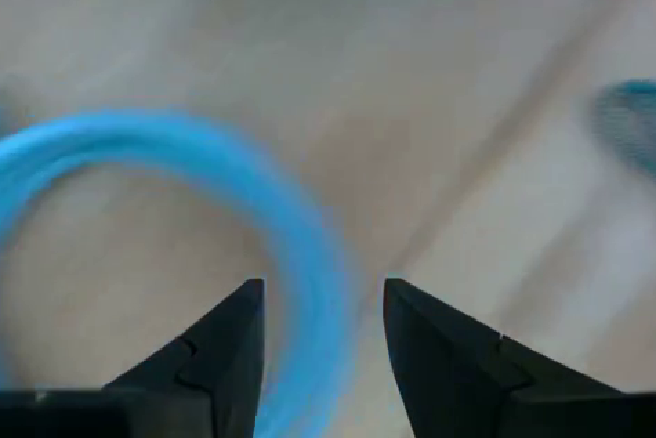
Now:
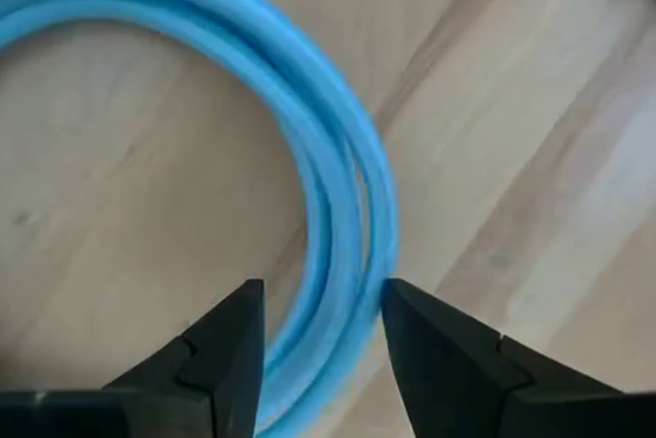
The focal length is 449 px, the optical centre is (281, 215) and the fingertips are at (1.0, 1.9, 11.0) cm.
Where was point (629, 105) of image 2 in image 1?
[603, 234]
